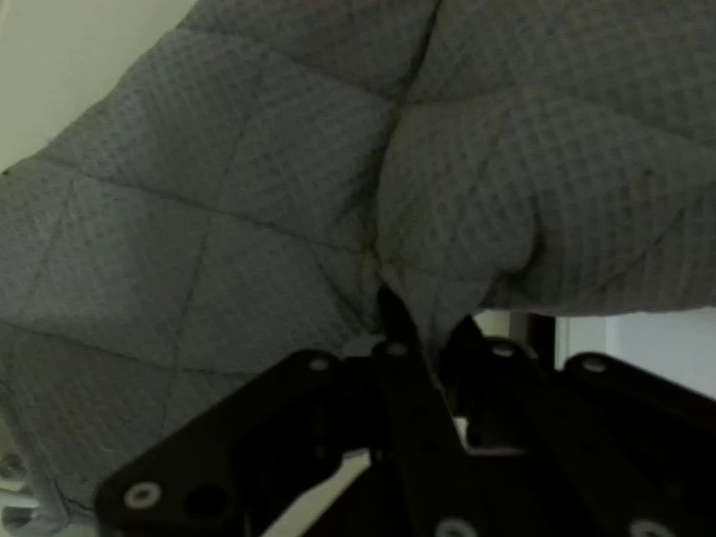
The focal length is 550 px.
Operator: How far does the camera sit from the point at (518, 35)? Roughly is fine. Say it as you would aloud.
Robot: Thirteen centimetres.
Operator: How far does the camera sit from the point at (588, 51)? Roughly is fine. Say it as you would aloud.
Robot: Twelve centimetres.
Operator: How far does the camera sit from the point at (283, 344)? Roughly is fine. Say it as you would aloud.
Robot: Sixteen centimetres.
